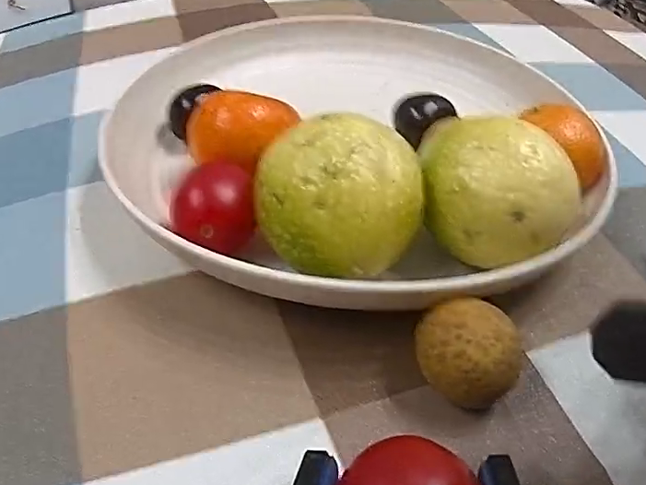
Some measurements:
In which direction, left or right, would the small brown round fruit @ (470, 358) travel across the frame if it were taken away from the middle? Right
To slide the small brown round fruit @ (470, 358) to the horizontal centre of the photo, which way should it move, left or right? Left
